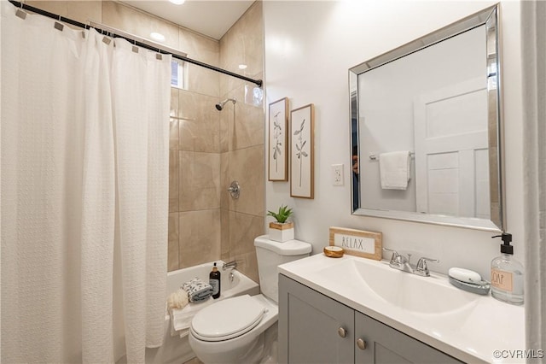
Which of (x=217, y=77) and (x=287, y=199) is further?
(x=217, y=77)

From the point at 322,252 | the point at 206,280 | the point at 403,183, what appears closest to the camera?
the point at 403,183

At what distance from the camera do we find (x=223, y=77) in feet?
7.54

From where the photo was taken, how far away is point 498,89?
77 centimetres

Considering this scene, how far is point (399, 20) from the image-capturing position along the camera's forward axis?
3.34 feet

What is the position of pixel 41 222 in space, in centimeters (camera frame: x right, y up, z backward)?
(-111, -19, -112)

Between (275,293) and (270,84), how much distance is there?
143cm

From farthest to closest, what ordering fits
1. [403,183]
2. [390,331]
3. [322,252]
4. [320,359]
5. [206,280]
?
[206,280], [322,252], [403,183], [320,359], [390,331]

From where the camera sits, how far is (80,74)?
1.20 m

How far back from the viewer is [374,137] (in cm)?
112

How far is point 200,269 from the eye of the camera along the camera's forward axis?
2.15m

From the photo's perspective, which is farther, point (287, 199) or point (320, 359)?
point (287, 199)

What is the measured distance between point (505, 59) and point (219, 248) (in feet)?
7.50

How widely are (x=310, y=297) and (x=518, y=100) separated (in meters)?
0.95

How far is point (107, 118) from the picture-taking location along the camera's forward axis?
1.21 meters

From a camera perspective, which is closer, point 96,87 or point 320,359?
point 320,359

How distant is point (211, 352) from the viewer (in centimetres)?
112

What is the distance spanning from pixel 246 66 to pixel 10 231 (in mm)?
1816

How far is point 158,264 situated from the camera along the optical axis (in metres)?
1.37

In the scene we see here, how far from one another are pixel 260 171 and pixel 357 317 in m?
1.26

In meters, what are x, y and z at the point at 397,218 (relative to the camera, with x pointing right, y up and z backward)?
(0.54, -0.16, -1.02)

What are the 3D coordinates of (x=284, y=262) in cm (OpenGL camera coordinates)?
(7, -46, -133)

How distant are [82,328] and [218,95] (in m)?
2.02
